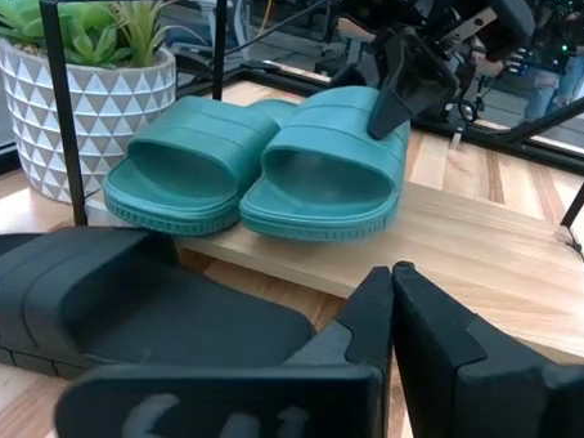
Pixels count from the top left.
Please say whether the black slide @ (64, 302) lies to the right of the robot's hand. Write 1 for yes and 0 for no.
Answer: 0
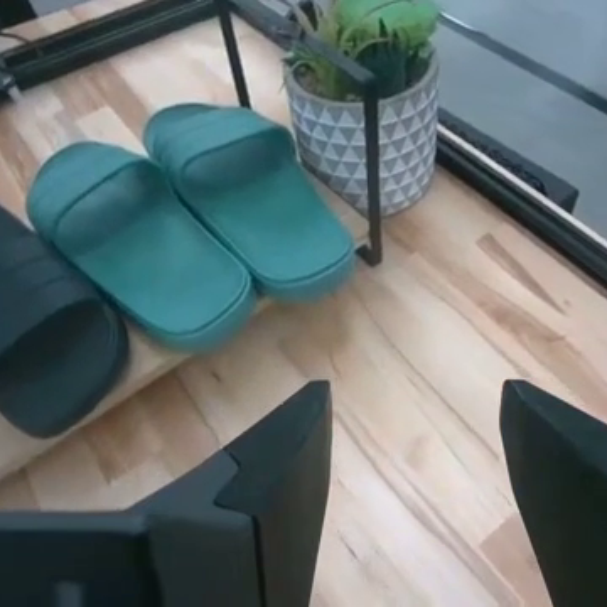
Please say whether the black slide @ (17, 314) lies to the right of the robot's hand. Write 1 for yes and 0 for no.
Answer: 0
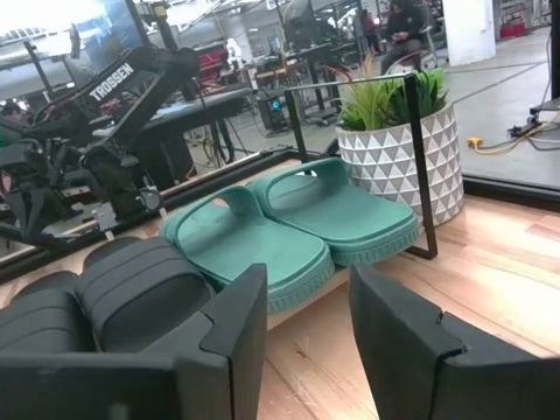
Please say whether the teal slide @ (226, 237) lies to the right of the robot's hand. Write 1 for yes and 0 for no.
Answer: 0
